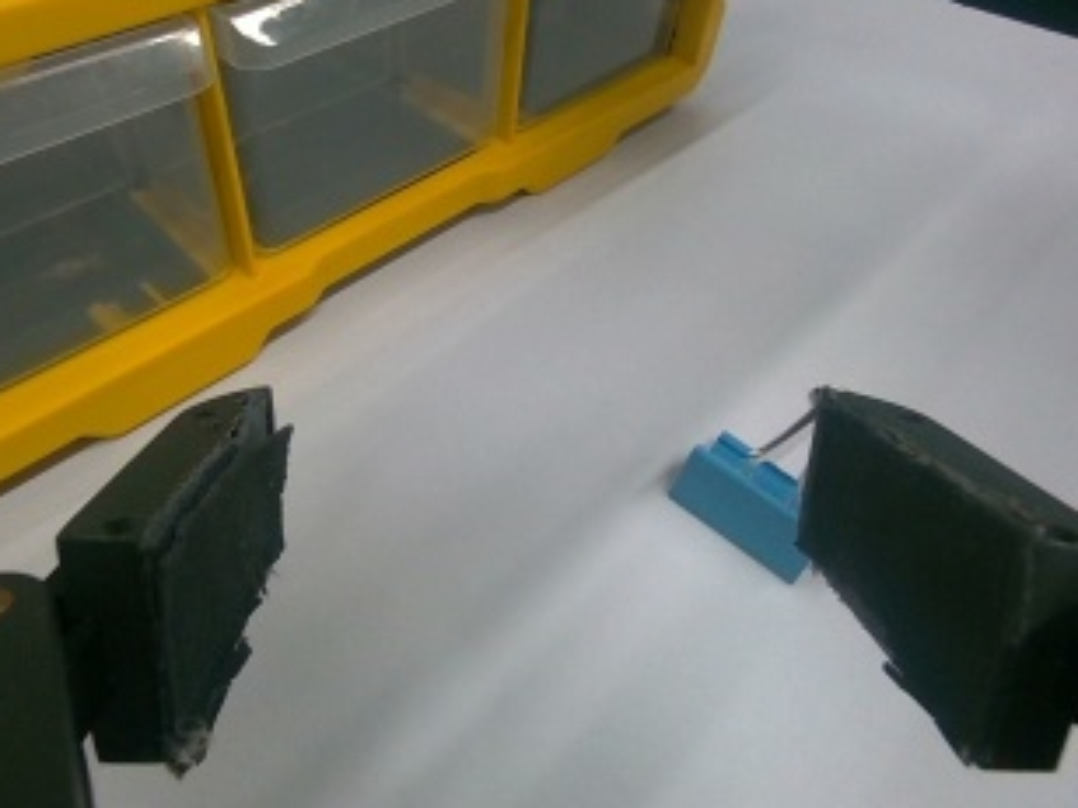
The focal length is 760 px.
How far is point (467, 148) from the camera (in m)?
0.291
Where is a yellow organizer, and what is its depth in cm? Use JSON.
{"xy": [75, 166], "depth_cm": 18.3}
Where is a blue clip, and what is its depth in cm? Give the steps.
Pixel: (736, 491)
Edges: (729, 537), (778, 468)
Apparent size = sqrt((778 - 729)^2 + (537 - 468)^2) = 85 px
Real size ≈ 2.3 cm
Depth = focal length * real size / apparent size = 760 * 2.3 / 85 = 20.6 cm
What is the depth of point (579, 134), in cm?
32.0
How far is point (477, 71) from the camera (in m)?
0.271
